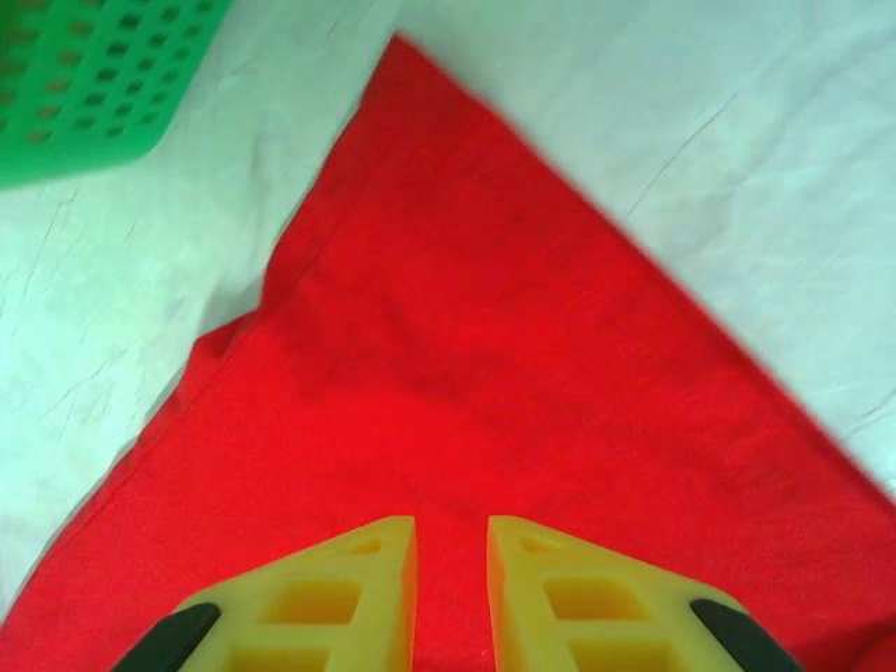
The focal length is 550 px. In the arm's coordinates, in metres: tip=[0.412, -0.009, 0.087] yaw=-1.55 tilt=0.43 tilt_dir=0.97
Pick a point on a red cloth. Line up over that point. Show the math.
Red cloth: pixel (462, 353)
Going straight down, the gripper lands at: (537, 405)
Error right in the image ~ -0.023 m
Error up in the image ~ 0.014 m
Image right, in the arm's axes = (cos(yaw), sin(yaw)) = (cos(-1.55), sin(-1.55)) = (0.021, -1.000)
Image up, in the arm's axes = (-sin(yaw), cos(yaw)) = (1.000, 0.021)
Move = error right * image right + error up * image up = -0.023 * (0.021, -1.000) + 0.014 * (1.000, 0.021) = (0.014, 0.023) m
Goal = tip + move = (0.412, -0.009) + (0.014, 0.023) = (0.426, 0.014) m
Distance to move = sqrt(0.014**2 + 0.023**2) = 0.027 m
Lined up before the move (within 0.02 m)? 0.027 >= 0.02, so no
